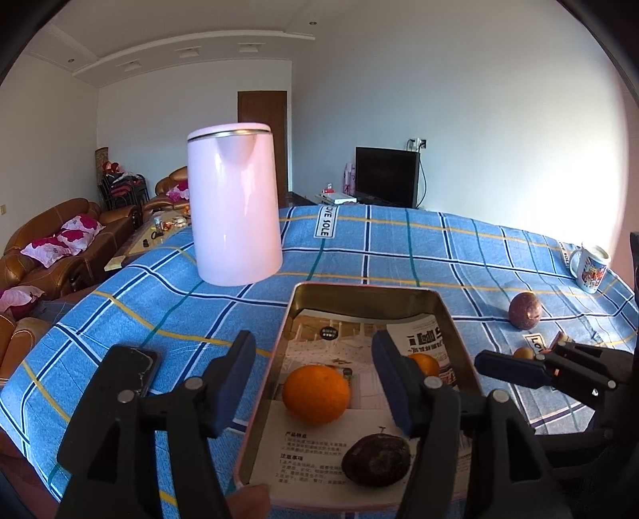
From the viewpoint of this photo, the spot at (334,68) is 217.3 cm away.
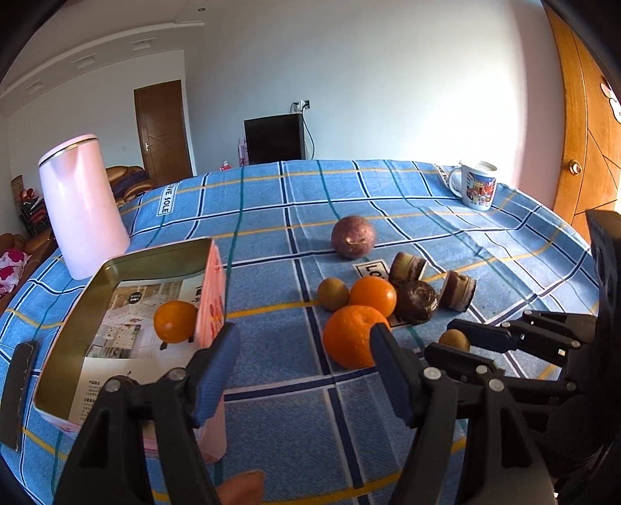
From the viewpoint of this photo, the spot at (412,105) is 97.5 cm away.
